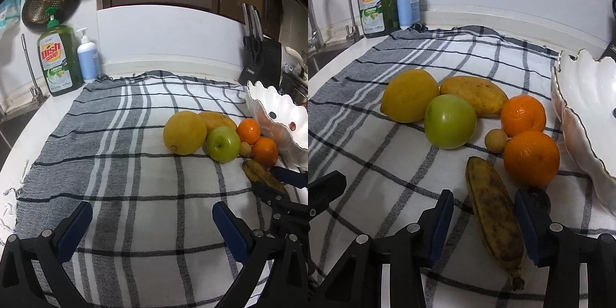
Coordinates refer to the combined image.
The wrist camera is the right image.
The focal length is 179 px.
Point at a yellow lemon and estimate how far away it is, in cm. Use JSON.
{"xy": [410, 95], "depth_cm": 15.1}
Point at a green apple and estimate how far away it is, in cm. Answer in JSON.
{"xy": [450, 121], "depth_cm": 14.1}
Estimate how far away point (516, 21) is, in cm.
36.8
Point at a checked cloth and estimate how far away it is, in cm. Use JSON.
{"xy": [371, 156], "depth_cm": 15.6}
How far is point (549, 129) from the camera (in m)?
0.198
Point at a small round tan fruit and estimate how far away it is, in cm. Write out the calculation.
Pixel: (496, 140)
Opposite edges: (489, 152), (501, 129)
Size in the image = √((501 − 489)² + (152 − 129)²) = 26 px
Physical size ≈ 2.4 cm
Depth = focal length × physical size / size in the image = 179 × 2.4 / 26 = 16.5 cm
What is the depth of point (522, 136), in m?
0.141
